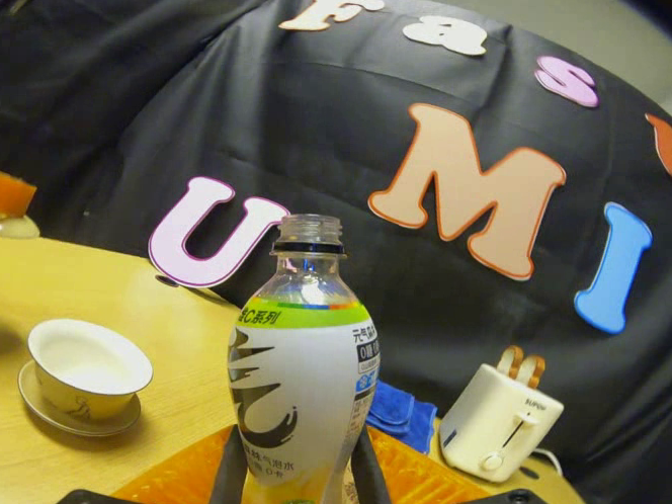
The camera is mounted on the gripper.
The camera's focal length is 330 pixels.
What is the distance between the camera and point 52,133? 55.5cm from the camera.
With the white toaster at 499,412 as zero, what's the depth of point 421,100? I'd say 32.7cm.
What's the depth to the uncovered white teacup at 90,367? It's 15.7cm away.
Estimate the distance between the camera and point 81,400. Approximately 12.9cm.
Hey, which is nearer the camera, point 509,454 or point 345,142? Point 509,454 is the nearer one.
